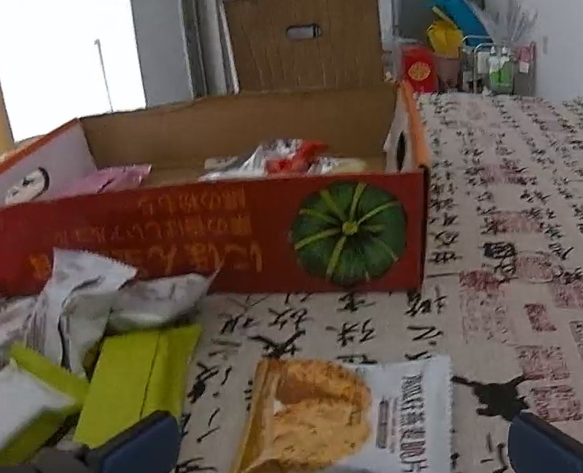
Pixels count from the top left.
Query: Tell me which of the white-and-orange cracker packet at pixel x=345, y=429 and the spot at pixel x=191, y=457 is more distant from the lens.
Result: I think the spot at pixel x=191, y=457.
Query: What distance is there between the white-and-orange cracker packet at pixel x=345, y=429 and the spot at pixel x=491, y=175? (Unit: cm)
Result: About 33.3 centimetres, straight-line.
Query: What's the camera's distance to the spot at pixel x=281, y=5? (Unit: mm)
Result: 1197 millimetres or so.
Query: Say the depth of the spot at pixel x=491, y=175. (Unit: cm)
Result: It's about 40.2 centimetres away.
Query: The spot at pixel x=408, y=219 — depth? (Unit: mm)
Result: I'd say 241 millimetres.
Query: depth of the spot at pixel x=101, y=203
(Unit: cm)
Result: 26.0 centimetres from the camera.
